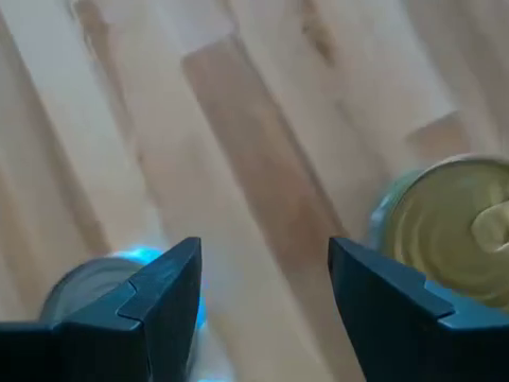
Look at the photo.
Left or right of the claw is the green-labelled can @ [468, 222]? right
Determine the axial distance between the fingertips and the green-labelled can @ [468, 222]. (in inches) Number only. 2.1
